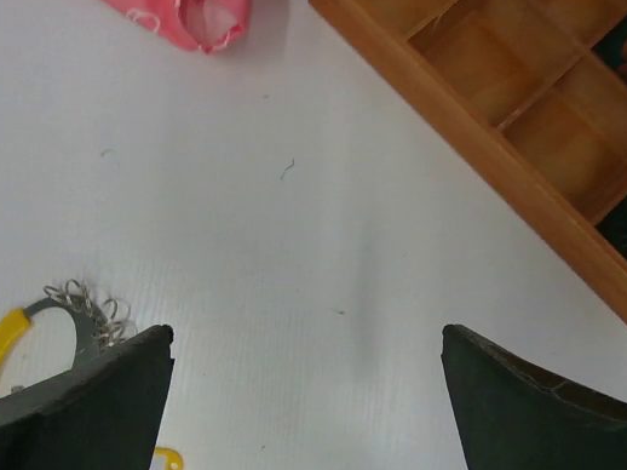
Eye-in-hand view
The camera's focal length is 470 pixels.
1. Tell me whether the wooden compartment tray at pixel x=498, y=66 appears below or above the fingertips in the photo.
above
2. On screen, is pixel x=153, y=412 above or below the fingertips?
below
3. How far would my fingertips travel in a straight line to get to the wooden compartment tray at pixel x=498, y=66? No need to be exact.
294 millimetres
